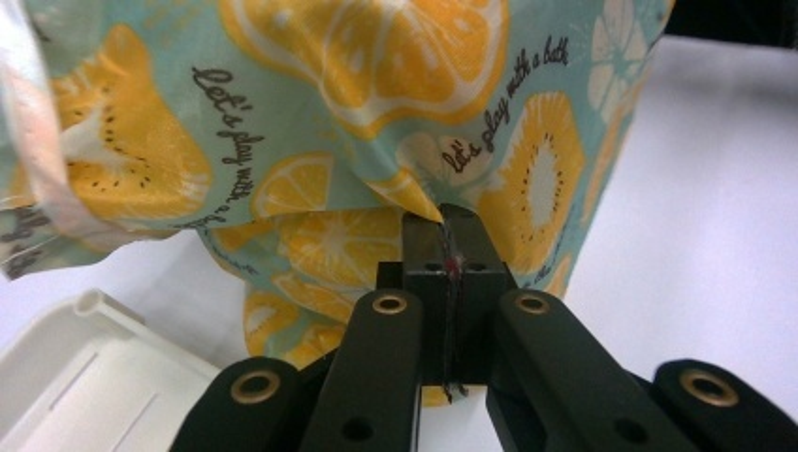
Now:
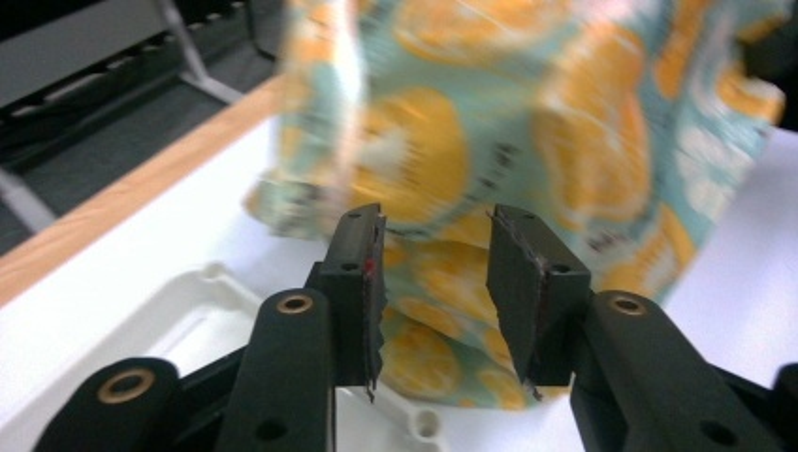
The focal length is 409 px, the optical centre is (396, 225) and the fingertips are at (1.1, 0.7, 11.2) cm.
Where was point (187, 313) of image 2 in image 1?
[79, 349]
